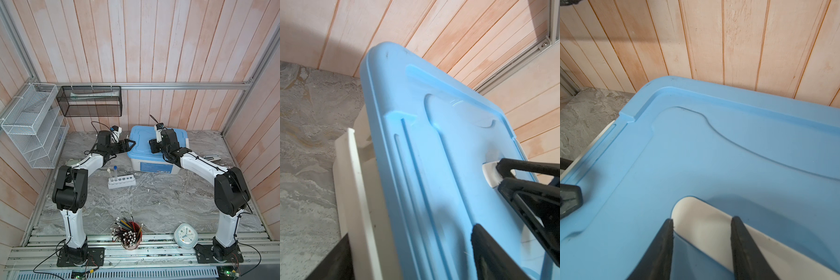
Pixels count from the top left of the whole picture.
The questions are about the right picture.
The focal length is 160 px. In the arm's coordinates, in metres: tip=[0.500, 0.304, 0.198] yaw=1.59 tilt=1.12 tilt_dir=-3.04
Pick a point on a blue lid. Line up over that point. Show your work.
Blue lid: pixel (754, 150)
Where the gripper would land: (700, 227)
Offset right in the picture ≈ 0.043 m
Offset up in the picture ≈ 0.049 m
Picture right, in the arm's axes = (cos(yaw), sin(yaw)) = (cos(1.59), sin(1.59)) = (-0.019, 1.000)
Picture up, in the arm's axes = (-sin(yaw), cos(yaw)) = (-1.000, -0.019)
Move = offset right · picture right + offset up · picture up = 0.043 · (-0.019, 1.000) + 0.049 · (-1.000, -0.019) = (-0.050, 0.042) m
Target = tip + move = (0.500, 0.304) + (-0.050, 0.042) = (0.450, 0.346) m
Length of the move = √((-0.050)² + 0.042²) = 0.065 m
Already lined up (within 0.02 m)? 0.065 ≥ 0.02, so no
